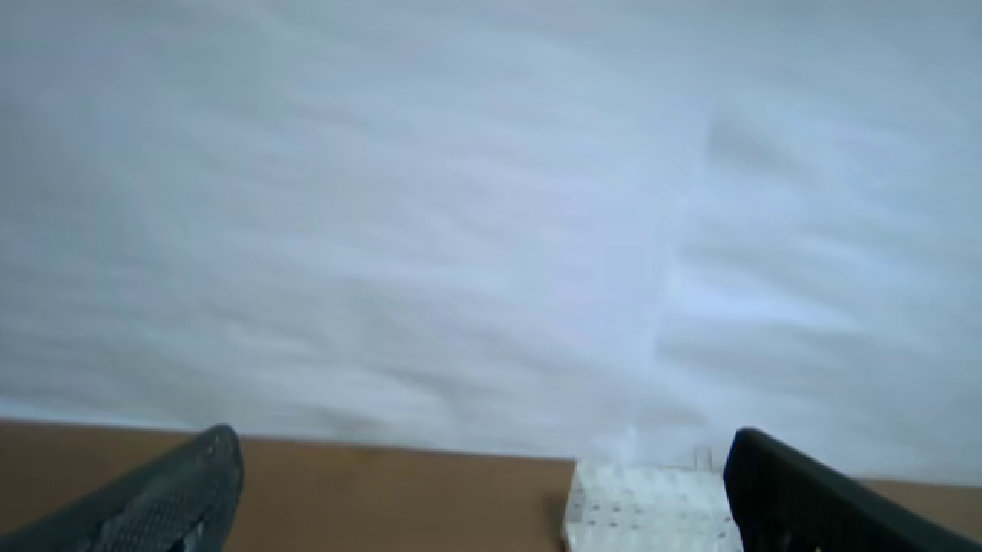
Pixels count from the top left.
- how much sideways and how much vertical for the gripper to target the rack located at (652, 506)
(A) 5.8 in to the right, 13.0 in up
(B) 5.8 in to the left, 13.0 in down
(C) 5.8 in to the right, 13.0 in down
(D) 5.8 in to the left, 13.0 in up
- C
- How far forward, along the gripper's axis, is the rack located at (652, 506) from the tips of the jaws?
(A) 5.8 in
(B) 10.3 in
- B
